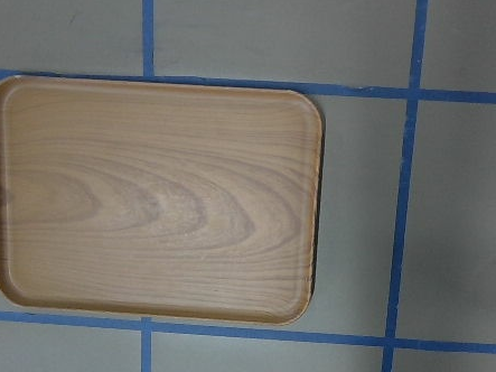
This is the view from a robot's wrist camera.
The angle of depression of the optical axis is 80 deg.
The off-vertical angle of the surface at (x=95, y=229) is 89 deg.
